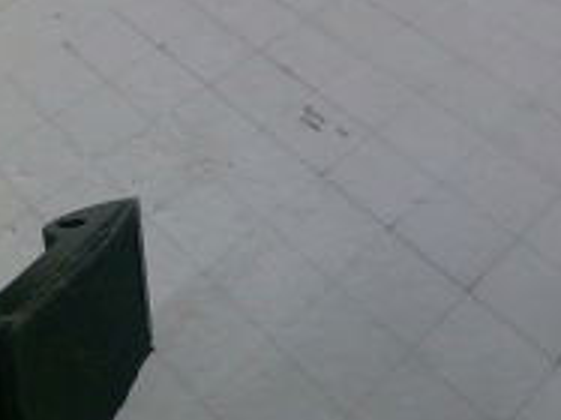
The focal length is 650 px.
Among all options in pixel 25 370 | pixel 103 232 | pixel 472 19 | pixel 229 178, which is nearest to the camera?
pixel 25 370

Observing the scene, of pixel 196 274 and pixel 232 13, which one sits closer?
pixel 196 274

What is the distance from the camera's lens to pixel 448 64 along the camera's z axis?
0.192 meters

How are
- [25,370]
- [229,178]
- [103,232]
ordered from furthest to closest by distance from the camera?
[229,178], [103,232], [25,370]

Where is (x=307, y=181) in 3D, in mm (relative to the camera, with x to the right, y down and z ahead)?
(7, -8, 172)

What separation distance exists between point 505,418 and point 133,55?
0.147m

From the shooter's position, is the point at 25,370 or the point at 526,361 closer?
the point at 25,370

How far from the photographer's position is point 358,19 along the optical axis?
0.206m

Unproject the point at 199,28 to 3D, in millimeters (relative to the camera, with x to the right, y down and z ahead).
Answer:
(-25, -57, 208)

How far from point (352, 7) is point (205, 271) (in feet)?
0.339

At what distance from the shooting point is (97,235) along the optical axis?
3.64 inches

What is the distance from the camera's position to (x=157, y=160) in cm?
18.0

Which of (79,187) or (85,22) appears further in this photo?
(85,22)

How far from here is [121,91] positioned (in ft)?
0.640

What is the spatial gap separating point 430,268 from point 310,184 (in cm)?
3.9

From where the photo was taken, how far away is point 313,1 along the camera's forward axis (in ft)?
0.696

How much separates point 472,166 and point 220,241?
0.226 feet

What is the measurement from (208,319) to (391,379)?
0.044m

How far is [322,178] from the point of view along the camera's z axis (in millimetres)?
172

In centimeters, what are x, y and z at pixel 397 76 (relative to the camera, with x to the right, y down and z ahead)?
(3.5, -4.0, 19.1)

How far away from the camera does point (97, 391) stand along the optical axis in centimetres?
8.7

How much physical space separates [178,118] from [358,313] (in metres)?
0.078

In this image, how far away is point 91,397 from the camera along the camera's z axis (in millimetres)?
85
